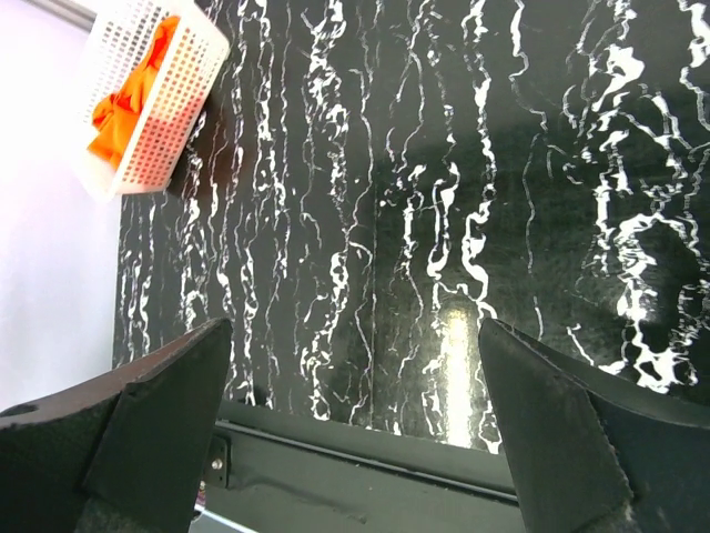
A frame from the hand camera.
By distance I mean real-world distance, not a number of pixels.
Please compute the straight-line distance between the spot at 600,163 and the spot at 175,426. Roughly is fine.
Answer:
It comes to 0.40 m.
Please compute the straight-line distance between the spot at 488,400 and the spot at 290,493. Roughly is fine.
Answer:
It comes to 0.29 m.
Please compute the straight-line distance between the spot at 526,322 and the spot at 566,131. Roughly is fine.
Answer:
It comes to 0.18 m.
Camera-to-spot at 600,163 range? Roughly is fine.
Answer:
Somewhere near 0.38 m.
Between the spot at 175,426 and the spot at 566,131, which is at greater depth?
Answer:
The spot at 566,131 is farther.
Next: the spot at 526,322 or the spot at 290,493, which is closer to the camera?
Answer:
Closer: the spot at 526,322
